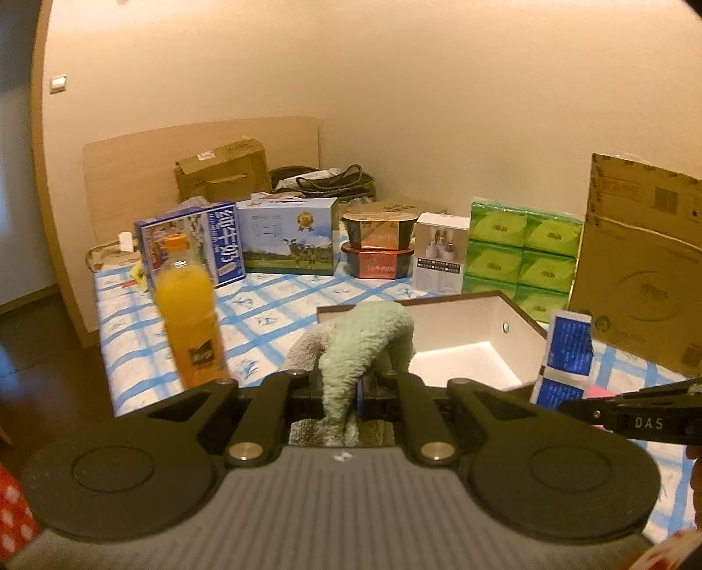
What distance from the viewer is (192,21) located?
3.871ft

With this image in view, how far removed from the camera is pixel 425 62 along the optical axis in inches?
47.36

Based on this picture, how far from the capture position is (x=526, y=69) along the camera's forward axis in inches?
35.07

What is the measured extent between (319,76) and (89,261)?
1603 millimetres

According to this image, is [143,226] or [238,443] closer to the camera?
[238,443]

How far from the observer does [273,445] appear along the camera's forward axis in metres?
0.06

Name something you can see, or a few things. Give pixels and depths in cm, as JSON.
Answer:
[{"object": "checked bed", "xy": [272, 316], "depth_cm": 73.0}]

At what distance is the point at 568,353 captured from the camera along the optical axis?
0.20 m

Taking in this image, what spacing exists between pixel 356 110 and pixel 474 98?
698 mm

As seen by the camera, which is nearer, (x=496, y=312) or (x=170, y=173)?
(x=496, y=312)

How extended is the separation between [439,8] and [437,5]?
0.081ft

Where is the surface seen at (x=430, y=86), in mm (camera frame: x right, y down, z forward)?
(395, -846, 1234)

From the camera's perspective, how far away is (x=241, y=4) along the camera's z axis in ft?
4.25

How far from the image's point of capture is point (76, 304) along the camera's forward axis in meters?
1.24

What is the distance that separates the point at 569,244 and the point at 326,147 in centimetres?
159.1

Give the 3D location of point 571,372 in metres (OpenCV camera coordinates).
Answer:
(0.173, 0.071, 0.194)

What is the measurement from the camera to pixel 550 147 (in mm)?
949

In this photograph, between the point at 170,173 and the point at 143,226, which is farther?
the point at 170,173
